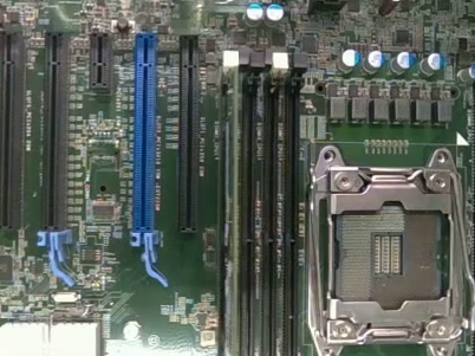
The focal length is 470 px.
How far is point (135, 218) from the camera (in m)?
0.211
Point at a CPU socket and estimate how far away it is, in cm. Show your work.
Pixel: (389, 272)
Endpoints: (389, 168), (392, 342)
Span in the image = √((392 − 389)² + (342 − 168)²) = 174 px
Real span ≈ 8.2 cm
Depth = focal length × real span / span in the image = 470 × 8.2 / 174 = 22.1 cm
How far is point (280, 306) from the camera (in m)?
0.219
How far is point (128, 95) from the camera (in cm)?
21.9
